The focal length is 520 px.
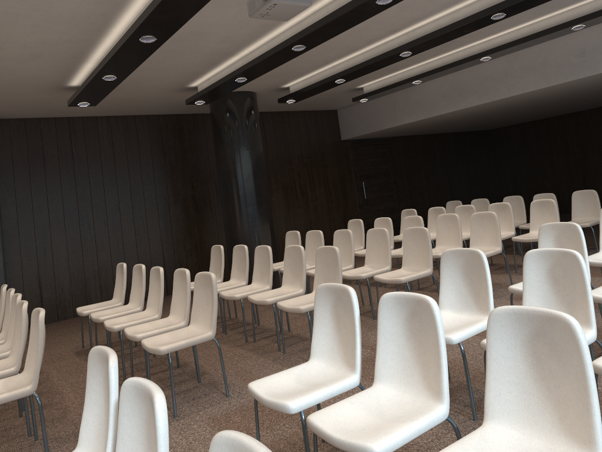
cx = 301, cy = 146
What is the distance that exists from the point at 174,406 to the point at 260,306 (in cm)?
335

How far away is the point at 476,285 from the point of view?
3.42m

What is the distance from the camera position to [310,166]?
35.8ft

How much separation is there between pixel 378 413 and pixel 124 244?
23.5 ft

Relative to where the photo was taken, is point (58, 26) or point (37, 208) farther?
point (37, 208)

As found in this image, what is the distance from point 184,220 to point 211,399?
557 centimetres

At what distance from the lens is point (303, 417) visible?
7.76ft

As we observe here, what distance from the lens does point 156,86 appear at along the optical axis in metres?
7.14

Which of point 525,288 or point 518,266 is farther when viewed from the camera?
point 518,266

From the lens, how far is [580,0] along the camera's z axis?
5902mm

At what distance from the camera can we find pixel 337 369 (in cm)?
274

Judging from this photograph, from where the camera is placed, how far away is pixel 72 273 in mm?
8038

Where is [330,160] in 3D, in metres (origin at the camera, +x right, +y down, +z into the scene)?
(0.65, 0.31, 11.24)

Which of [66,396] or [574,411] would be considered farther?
[66,396]

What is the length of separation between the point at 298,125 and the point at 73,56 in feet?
19.7

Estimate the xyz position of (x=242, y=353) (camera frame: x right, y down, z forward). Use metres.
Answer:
(-0.55, 1.96, 4.88)

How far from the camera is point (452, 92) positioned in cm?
893

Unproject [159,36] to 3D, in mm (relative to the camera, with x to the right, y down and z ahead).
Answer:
(-1224, -948, 4462)

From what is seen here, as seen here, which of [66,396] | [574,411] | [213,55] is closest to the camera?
[574,411]

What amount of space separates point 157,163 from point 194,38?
4.23 m

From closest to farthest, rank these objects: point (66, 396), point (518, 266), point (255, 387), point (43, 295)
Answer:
point (255, 387) < point (66, 396) < point (518, 266) < point (43, 295)

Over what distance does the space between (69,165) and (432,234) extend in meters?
5.95

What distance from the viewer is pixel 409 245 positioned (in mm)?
5545
